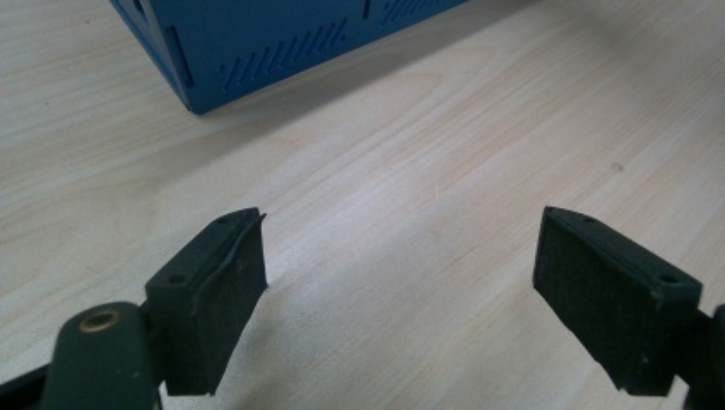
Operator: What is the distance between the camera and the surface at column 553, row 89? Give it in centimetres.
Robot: 19.1 centimetres.
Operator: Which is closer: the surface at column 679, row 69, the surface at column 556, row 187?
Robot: The surface at column 556, row 187.
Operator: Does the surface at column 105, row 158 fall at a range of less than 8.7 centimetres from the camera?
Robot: No.
